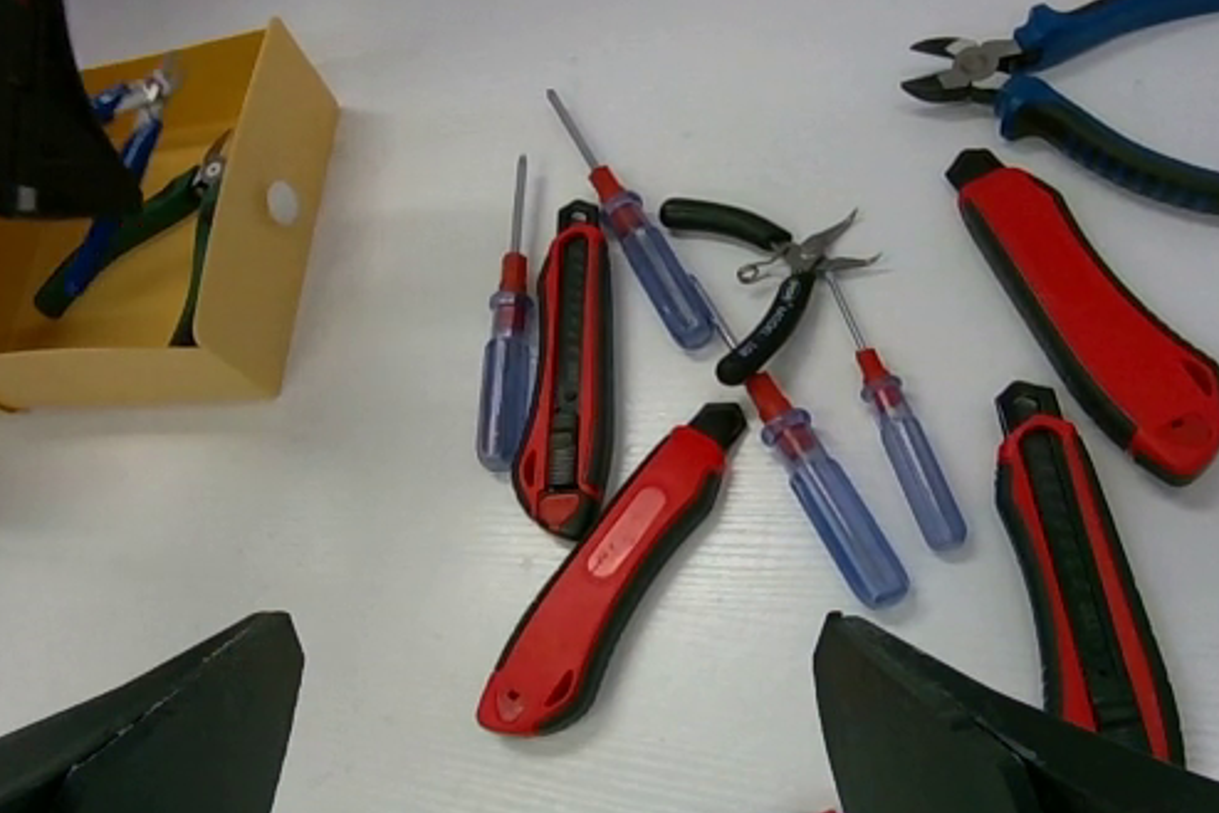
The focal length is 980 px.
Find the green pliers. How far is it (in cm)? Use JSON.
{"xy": [189, 196], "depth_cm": 53.9}
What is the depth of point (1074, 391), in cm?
34.4
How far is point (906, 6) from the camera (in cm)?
43.1
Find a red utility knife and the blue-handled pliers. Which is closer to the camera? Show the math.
Red utility knife: at (1160, 399), depth ≈ 32.2 cm
Blue-handled pliers: at (990, 72), depth ≈ 39.1 cm
Compare the depths: 32.2 < 39.1
Closer: red utility knife
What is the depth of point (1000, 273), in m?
0.368
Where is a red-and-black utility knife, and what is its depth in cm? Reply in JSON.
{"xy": [1106, 678], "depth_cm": 30.1}
